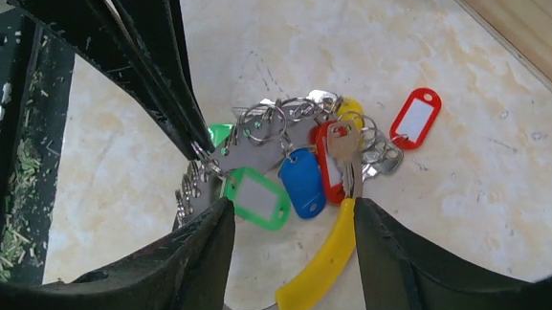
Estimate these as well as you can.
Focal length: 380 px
1. Determine whether the red tag seen at column 415, row 119 or the green tag seen at column 262, row 203 is closer to the gripper's fingertip.
The green tag
